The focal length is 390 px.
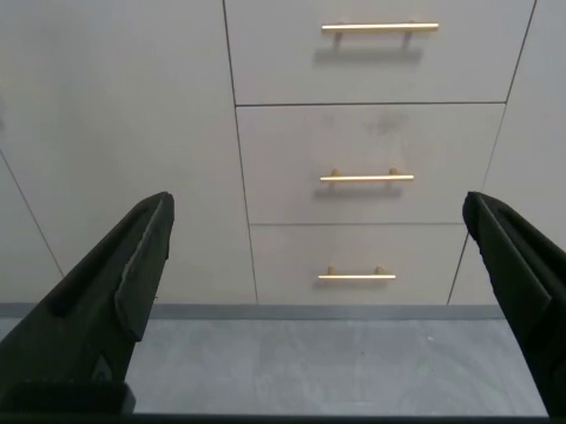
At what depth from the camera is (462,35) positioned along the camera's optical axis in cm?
55.5

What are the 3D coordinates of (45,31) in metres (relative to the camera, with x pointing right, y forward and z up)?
(-0.347, 0.565, 0.265)

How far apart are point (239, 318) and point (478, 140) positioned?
0.654 m

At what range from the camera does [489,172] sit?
694 millimetres

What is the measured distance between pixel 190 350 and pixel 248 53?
2.150 ft

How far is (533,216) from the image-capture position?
75.0cm

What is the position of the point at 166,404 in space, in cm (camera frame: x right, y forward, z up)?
(-23.5, 78.2, -39.1)

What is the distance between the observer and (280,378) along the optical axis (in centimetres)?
80.9

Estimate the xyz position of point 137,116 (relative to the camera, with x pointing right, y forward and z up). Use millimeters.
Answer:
(-240, 638, 159)

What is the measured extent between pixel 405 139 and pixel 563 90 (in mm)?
260

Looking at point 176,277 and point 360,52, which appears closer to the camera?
point 360,52

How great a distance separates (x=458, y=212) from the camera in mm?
734

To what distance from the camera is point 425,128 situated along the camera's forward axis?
0.642 meters

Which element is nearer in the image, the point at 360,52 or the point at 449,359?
the point at 360,52

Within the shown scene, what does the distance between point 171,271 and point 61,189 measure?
272 mm

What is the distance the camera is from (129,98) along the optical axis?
0.621m

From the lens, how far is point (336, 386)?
786 millimetres

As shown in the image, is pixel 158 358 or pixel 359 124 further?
pixel 158 358

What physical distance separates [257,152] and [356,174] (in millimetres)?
183

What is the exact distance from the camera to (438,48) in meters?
0.566

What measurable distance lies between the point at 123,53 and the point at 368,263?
1.976 ft
